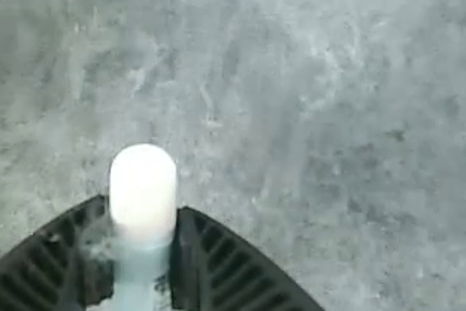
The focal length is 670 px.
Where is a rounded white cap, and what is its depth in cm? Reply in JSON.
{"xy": [144, 168], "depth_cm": 12.0}
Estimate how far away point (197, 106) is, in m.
0.207
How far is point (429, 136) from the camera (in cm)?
21.4
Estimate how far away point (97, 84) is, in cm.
20.4
